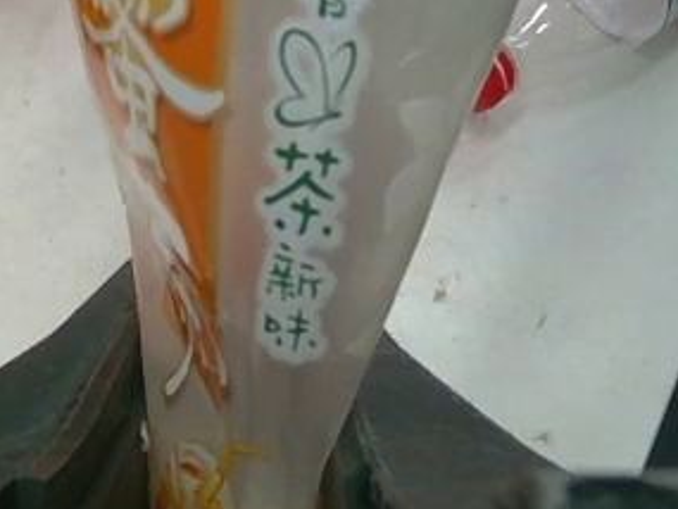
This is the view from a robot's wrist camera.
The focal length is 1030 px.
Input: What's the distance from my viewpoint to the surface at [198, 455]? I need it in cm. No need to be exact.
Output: Its depth is about 9 cm.
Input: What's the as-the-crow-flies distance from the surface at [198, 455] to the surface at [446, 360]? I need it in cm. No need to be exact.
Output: I'd say 34 cm.
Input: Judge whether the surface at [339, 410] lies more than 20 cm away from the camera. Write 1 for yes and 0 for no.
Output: 0
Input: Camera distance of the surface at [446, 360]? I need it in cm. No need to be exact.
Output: That's 42 cm.
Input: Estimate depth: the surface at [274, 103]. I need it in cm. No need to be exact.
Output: I'd estimate 7 cm.
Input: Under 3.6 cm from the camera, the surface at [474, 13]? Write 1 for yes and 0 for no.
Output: 0
